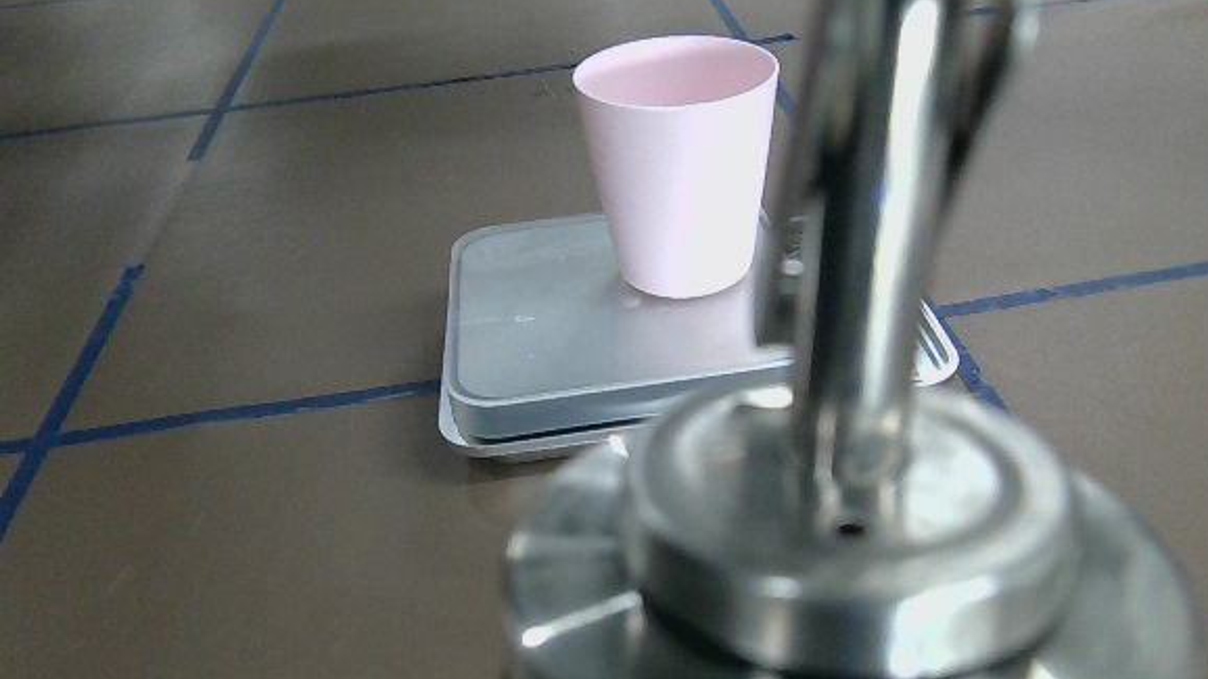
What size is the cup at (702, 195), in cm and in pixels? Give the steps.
Physical size ≈ 10.3 cm
Edge pixels: (668, 36), (722, 289)
Apparent size = √((722 − 668)² + (289 − 36)²) = 259 px
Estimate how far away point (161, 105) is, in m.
0.742
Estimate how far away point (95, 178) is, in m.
0.641
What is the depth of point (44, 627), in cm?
33.8
